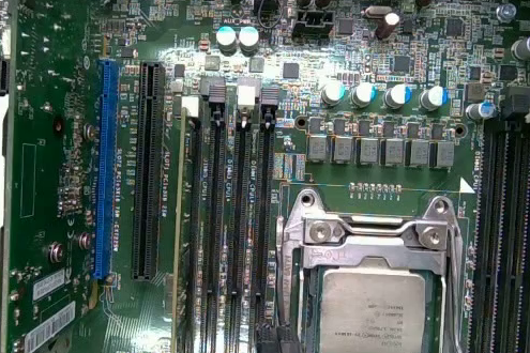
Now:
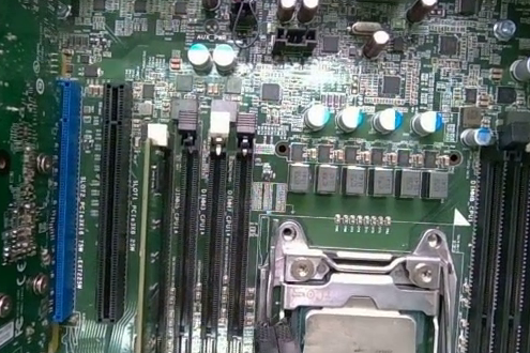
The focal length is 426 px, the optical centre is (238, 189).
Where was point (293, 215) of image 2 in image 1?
[312, 183]
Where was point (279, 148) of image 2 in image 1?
[299, 121]
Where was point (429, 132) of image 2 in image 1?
[437, 105]
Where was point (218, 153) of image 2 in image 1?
[244, 125]
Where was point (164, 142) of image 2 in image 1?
[196, 114]
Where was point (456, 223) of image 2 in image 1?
[462, 190]
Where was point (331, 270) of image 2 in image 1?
[346, 233]
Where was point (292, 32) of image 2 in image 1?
[311, 15]
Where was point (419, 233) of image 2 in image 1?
[427, 200]
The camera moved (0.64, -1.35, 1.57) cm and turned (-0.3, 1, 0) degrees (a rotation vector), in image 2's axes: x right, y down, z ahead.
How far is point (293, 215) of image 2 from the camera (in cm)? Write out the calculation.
In image 1: (312, 183)
Lens distortion: small
Corrected for the turn = (312, 183) rotated by (0.3, -1, 0) degrees = (304, 181)
Disparity in y = 181 - 215 = -34 px
Pixels from centre = 181 - 189 = -8 px
Depth = (focal length × move down - pixels from centre × move ahead) / disparity = (426 × (-1.35) - (-8) × 1.57) / (-34) = (-575.1 - (-12.56)) / (-34) = -562.54 / (-34) = 16.5 cm
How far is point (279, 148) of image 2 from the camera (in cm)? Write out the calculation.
In image 1: (299, 121)
Lens distortion: small
Corrected for the turn = (299, 121) rotated by (0.3, -1, 0) degrees = (291, 119)
Disparity in y = 119 - 148 = -29 px
Pixels from centre = 119 - 189 = -70 px
Depth = (focal length × move down - pixels from centre × move ahead) / disparity = (426 × (-1.35) - (-70) × 1.57) / (-29) = (-575.1 - (-109.9)) / (-29) = -465.2 / (-29) = 16.0 cm
